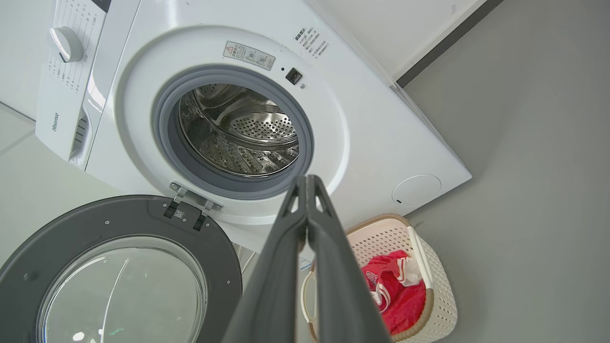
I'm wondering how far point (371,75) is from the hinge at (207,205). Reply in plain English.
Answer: The direct distance between the hinge at (207,205) and point (371,75) works out to 50.4cm.
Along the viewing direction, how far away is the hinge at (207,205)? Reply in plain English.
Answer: The distance between the lens and the hinge at (207,205) is 62.4cm.
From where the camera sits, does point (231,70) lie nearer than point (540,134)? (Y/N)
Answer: Y
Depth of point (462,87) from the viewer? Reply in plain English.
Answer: From where the picture was taken, point (462,87) is about 73.6cm away.
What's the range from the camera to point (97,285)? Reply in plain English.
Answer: The depth of point (97,285) is 44.7cm.
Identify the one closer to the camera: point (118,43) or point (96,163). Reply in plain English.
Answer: In this photo, of point (118,43) and point (96,163), the one closer to the camera is point (118,43).
